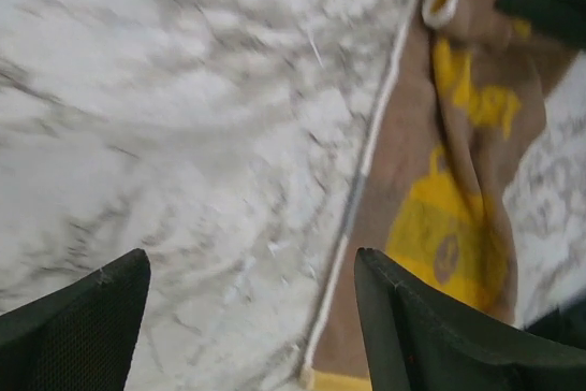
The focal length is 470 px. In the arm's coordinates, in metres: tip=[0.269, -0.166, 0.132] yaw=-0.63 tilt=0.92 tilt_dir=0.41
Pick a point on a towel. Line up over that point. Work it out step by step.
Towel: at (479, 70)
Going straight down, the gripper lands at: (130, 211)
Error right in the picture ≈ 0.278 m
Error up in the picture ≈ 0.095 m
Picture right, in the arm's axes = (cos(yaw), sin(yaw)) = (cos(-0.63), sin(-0.63)) = (0.808, -0.589)
Picture up, in the arm's axes = (-sin(yaw), cos(yaw)) = (0.589, 0.808)
Move = error right · picture right + error up · picture up = 0.278 · (0.808, -0.589) + 0.095 · (0.589, 0.808) = (0.281, -0.087) m
New position = tip + move = (0.269, -0.166) + (0.281, -0.087) = (0.550, -0.253) m
Distance to move = √(0.281² + (-0.087)²) = 0.294 m
Lined up already (within 0.02 m)? 0.294 ≥ 0.02, so no
